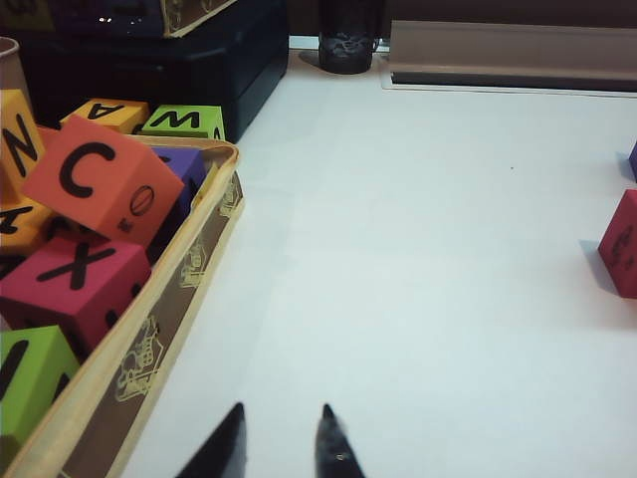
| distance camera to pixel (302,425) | 8.5 inches |
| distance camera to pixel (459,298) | 11.2 inches |
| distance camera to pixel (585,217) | 14.1 inches |
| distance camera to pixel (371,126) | 19.0 inches |
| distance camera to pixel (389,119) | 19.6 inches |
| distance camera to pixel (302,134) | 18.2 inches |
